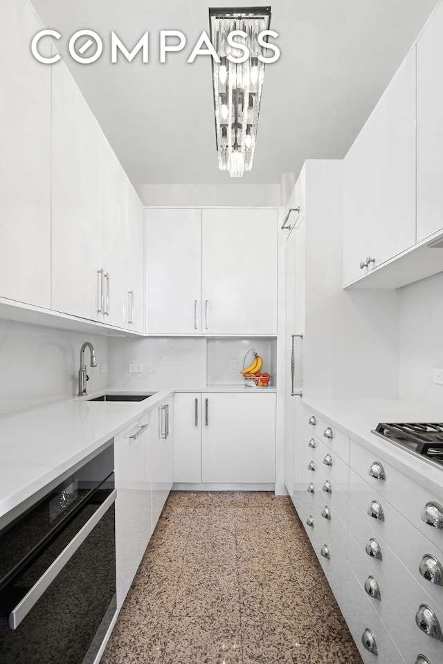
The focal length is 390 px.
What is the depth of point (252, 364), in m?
3.48
